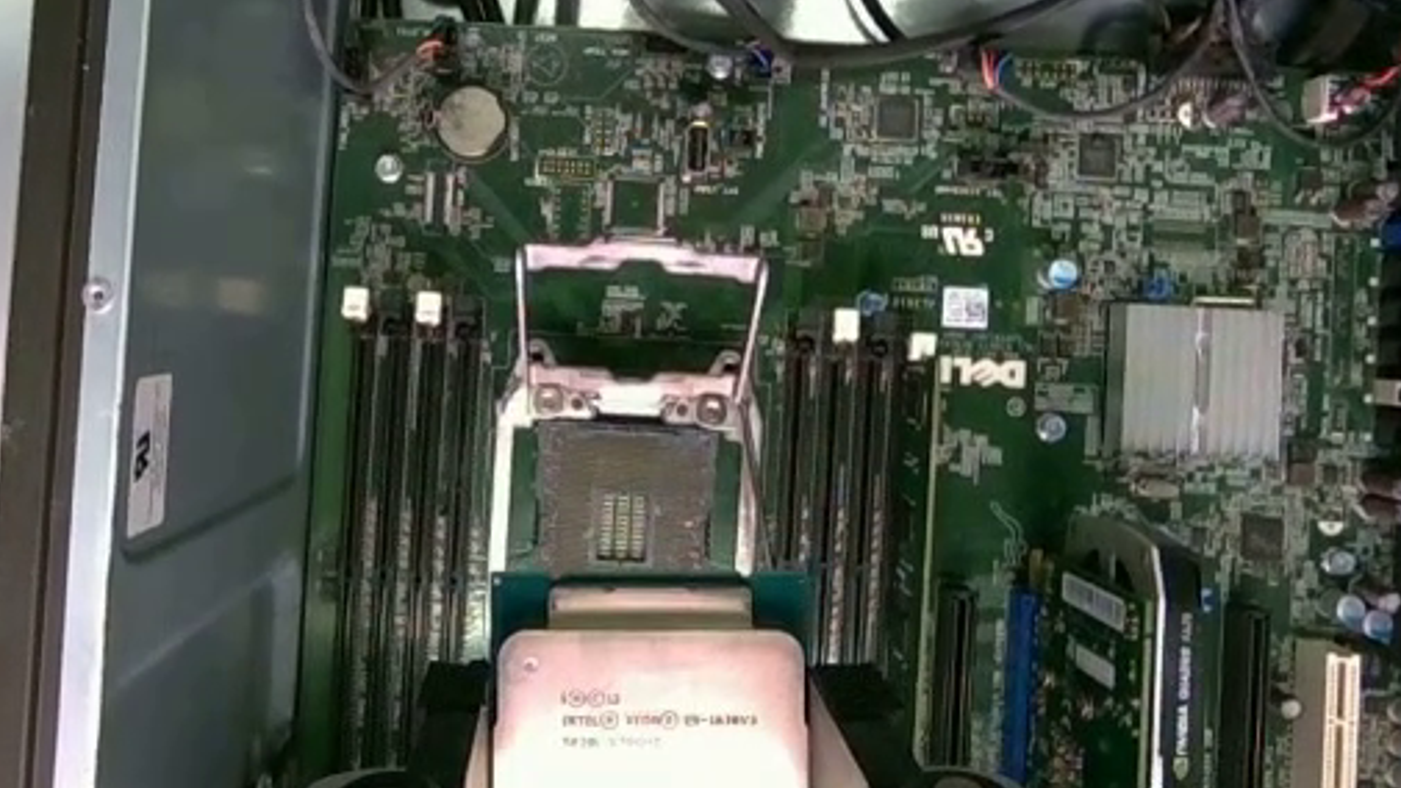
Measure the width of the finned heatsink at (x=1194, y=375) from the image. About 4.6 cm.
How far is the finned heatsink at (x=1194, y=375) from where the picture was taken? About 30.2 cm.
